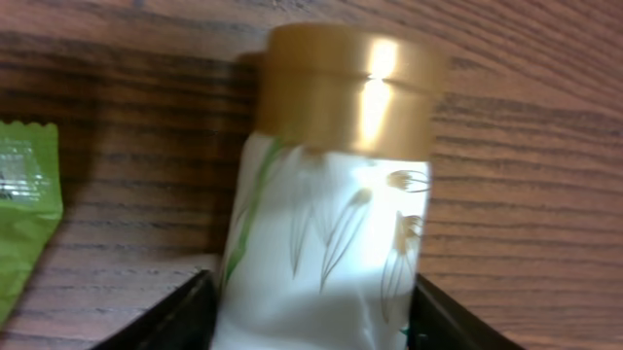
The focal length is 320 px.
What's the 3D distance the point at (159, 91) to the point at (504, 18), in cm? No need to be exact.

13 cm

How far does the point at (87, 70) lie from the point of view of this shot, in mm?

89 mm

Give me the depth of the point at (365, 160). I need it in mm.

72 mm

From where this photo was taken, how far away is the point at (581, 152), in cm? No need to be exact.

16 cm

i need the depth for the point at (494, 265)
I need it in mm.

153 mm

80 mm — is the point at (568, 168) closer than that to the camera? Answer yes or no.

no

